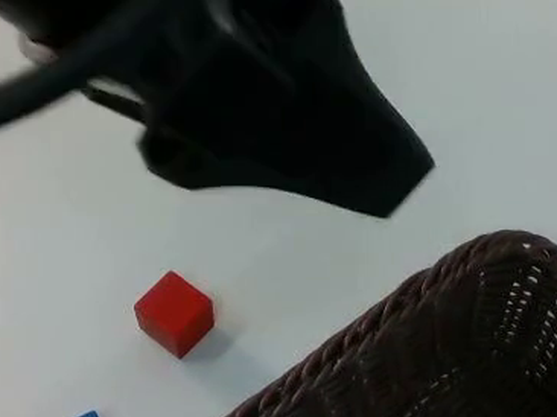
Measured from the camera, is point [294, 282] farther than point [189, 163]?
Yes.
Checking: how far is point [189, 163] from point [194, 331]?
29.5 cm.
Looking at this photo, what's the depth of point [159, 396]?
48.5 cm.
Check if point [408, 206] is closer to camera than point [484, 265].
No.
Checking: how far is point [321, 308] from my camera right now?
51.4 cm.
